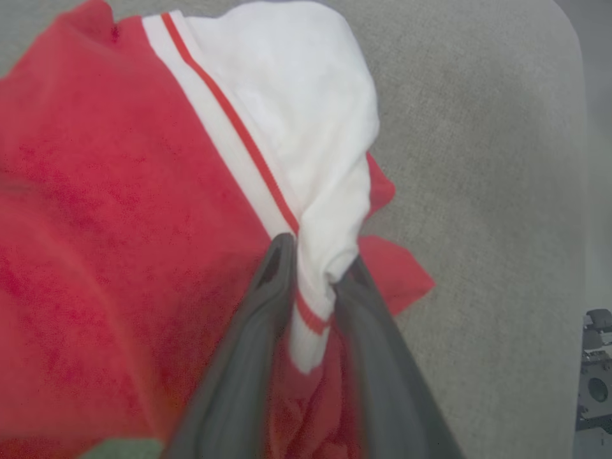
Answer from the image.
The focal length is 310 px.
- Less than 20 cm from the camera: is that where the surface at 530,21 is?
- nope
- Check whether the surface at 568,322 lies at a greater depth than the surface at 507,147.
- nope
- How far off is the surface at 407,105 from whoever took this picture?
- 18.5 cm
- Where along the depth axis is the surface at 570,313, counting from the camera?
- 14.9 cm
- Give me the depth of the surface at 538,349.
- 13.8 cm
- How far does the camera sit from the surface at 466,345?
- 13.2 cm
- How far are the surface at 507,147 and the surface at 466,345 from each other?
- 12.9 cm
- Estimate how far the surface at 568,322 lies from the surface at 530,21 in the physical scene.
- 26.8 cm
